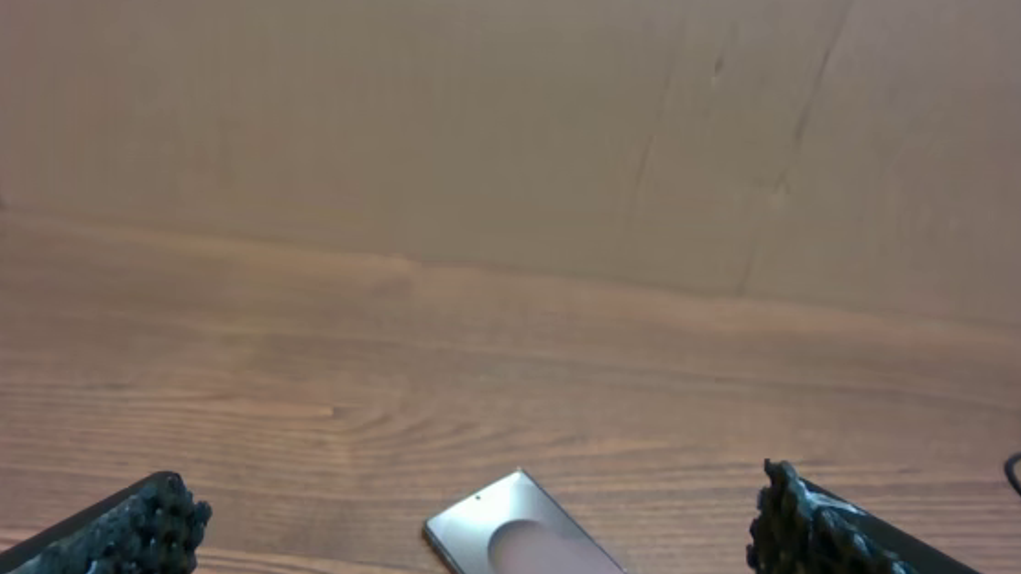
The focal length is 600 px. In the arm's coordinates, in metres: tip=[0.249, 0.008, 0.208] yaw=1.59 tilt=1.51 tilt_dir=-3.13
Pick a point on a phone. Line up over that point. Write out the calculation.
Phone: at (536, 573)
Going straight down, the gripper lands: below the image
Offset right in the image: about 0.062 m
Offset up in the image: about 0.142 m
Image right, in the arm's axes = (cos(yaw), sin(yaw)) = (cos(1.59), sin(1.59)) = (-0.019, 1.000)
Image up, in the arm's axes = (-sin(yaw), cos(yaw)) = (-1.000, -0.019)
Move = offset right * image right + offset up * image up = 0.062 * (-0.019, 1.000) + 0.142 * (-1.000, -0.019) = (-0.143, 0.059) m
Target = tip + move = (0.249, 0.008) + (-0.143, 0.059) = (0.106, 0.067) m
Distance to move = sqrt((-0.143)^2 + 0.059^2) = 0.155 m
Lined up already (within 0.02 m)? 0.155 >= 0.02, so no
